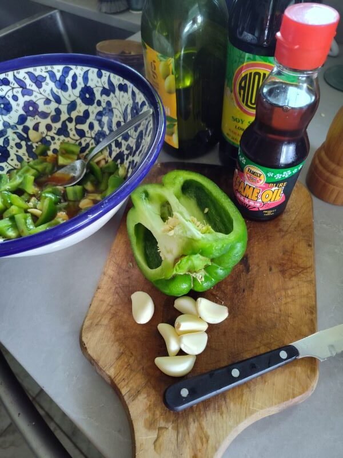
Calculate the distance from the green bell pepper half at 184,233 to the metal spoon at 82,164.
13.4cm.
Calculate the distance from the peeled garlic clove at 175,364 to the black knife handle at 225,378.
3.5cm.
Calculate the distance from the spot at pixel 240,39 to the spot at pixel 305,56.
8.1cm.
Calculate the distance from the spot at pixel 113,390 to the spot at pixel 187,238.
12.0cm.
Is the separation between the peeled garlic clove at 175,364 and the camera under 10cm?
No.
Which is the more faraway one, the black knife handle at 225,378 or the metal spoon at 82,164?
The metal spoon.
